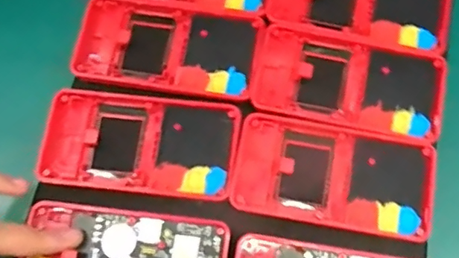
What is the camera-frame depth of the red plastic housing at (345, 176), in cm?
31.7
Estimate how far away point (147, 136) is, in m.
0.320
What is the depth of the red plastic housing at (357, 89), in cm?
33.8
